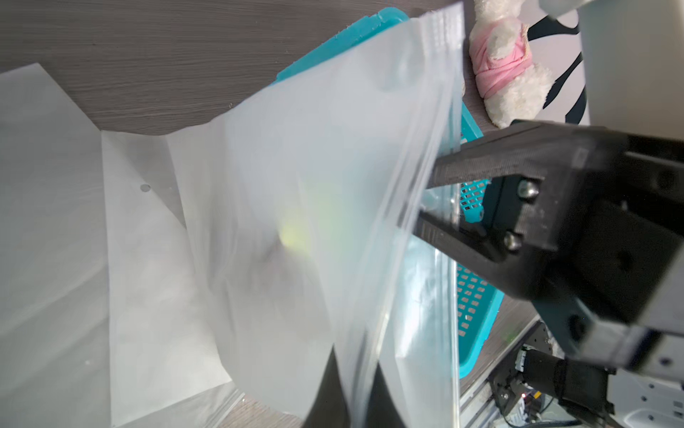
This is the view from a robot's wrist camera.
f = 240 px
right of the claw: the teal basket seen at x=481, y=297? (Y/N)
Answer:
Y
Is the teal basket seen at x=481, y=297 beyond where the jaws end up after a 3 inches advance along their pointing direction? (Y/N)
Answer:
Y
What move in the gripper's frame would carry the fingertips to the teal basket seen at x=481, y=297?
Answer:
right: 6.8 inches, then down: 6.0 inches, then forward: 6.5 inches
